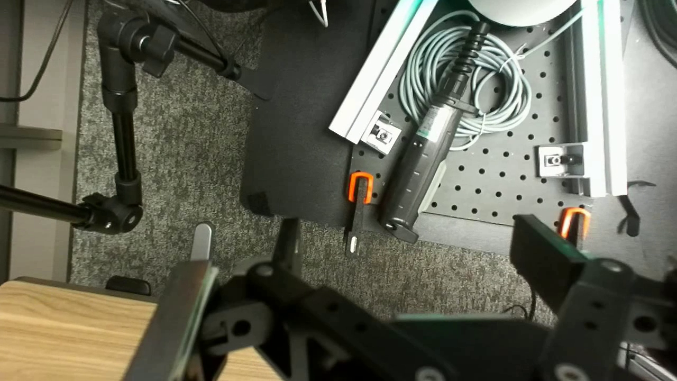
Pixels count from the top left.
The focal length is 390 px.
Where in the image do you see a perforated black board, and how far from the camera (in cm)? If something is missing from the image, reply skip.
column 510, row 177, 48.4 centimeters
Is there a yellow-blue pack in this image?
No.
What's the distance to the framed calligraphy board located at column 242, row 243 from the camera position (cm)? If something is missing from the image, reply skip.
skip
